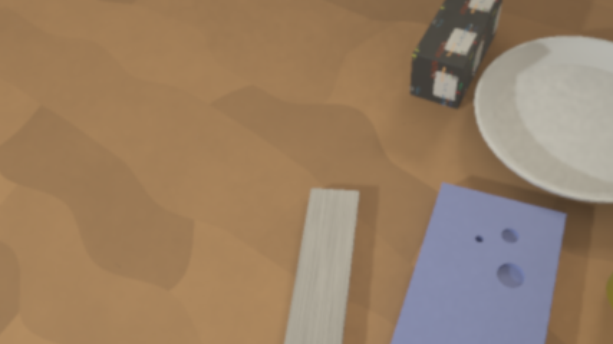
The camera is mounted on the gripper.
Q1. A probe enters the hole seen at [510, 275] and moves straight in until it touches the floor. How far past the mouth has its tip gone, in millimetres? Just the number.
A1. 4

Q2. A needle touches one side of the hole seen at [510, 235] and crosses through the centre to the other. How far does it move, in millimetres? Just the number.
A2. 11

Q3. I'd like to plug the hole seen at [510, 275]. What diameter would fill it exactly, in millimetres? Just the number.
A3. 16

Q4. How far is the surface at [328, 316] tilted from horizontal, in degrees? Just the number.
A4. 0

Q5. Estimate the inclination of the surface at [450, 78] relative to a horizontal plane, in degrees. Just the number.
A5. 90

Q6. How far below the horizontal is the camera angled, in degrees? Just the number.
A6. 53

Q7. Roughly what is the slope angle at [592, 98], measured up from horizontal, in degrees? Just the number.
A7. 0

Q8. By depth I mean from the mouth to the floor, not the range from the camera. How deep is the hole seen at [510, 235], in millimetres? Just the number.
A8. 4

